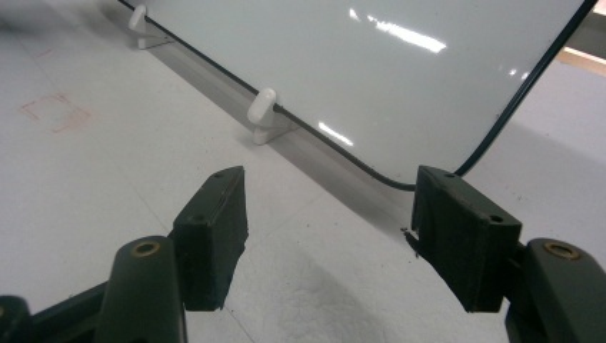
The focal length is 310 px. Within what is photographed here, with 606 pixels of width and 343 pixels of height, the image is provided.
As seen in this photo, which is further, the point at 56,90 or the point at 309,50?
the point at 56,90

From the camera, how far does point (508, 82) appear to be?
0.13m

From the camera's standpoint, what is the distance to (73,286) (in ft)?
0.44

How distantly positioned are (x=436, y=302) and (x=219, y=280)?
0.11m

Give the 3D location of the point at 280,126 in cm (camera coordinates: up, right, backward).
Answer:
(2.9, -1.4, -20.2)

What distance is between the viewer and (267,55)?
19.2 cm

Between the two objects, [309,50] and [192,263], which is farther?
[309,50]

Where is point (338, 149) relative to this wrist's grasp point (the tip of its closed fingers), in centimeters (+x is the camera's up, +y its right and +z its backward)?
(1.8, 1.0, -5.4)

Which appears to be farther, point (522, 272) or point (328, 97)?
point (328, 97)

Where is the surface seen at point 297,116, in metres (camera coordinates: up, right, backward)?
(0.031, -0.003, -0.179)

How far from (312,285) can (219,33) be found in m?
0.18

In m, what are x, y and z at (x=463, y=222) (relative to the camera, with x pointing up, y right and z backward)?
(-0.012, 0.039, -0.075)

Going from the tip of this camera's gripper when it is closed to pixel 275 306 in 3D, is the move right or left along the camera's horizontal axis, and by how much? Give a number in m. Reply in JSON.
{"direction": "left", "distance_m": 0.021}

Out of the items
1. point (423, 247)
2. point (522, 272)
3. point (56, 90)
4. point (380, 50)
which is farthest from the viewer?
point (56, 90)

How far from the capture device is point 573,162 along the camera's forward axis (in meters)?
0.21

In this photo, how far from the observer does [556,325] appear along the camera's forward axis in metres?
0.05

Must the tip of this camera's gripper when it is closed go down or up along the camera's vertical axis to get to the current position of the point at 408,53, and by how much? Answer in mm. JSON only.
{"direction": "up", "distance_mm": 63}

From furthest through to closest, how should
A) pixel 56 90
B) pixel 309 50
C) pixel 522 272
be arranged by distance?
1. pixel 56 90
2. pixel 309 50
3. pixel 522 272

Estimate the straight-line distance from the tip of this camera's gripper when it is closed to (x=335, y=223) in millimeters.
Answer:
58

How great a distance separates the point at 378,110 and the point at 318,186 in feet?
0.18

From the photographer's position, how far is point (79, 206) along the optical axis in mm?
162

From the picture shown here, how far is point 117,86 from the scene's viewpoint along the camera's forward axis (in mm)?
238

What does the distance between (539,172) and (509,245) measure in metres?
0.17

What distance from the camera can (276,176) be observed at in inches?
7.32

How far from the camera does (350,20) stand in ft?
0.54

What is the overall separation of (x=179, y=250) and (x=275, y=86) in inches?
5.42

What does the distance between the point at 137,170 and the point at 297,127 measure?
4.07 inches
